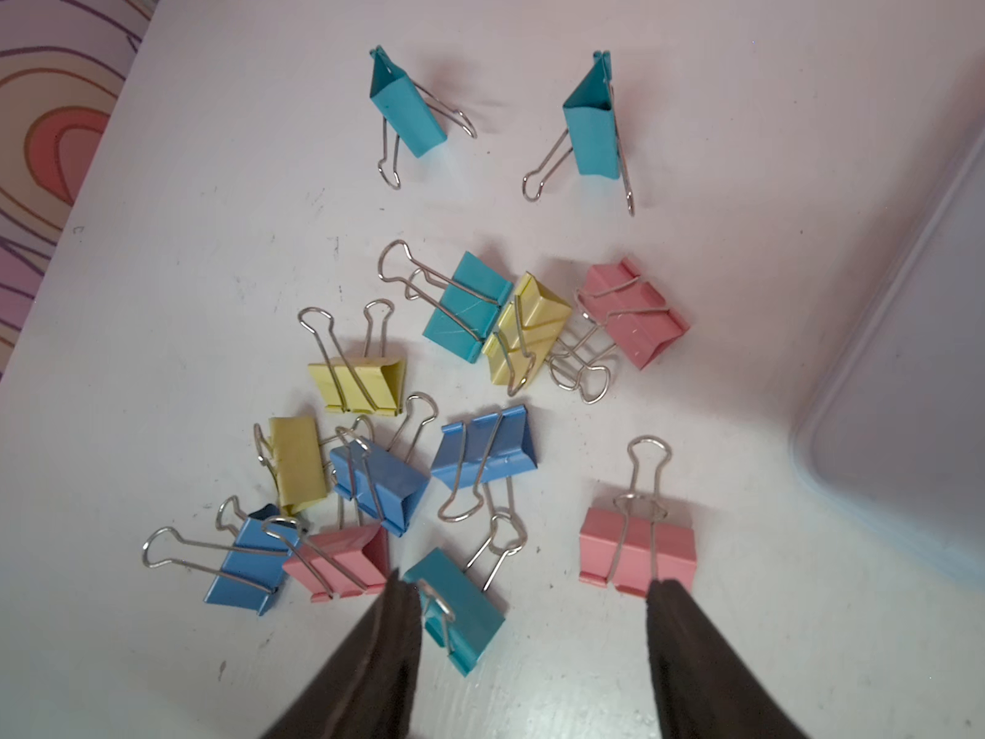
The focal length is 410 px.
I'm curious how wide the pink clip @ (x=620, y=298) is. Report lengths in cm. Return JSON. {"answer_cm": 3.1}
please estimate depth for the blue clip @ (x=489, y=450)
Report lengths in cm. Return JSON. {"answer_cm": 21.5}
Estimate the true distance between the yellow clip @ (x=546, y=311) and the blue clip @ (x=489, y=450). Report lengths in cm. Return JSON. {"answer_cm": 7.4}
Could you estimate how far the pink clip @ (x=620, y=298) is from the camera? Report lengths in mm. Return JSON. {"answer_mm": 211}
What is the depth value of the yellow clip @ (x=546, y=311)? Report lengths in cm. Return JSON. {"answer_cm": 21.8}
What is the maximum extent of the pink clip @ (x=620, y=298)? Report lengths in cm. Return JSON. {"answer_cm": 5.4}
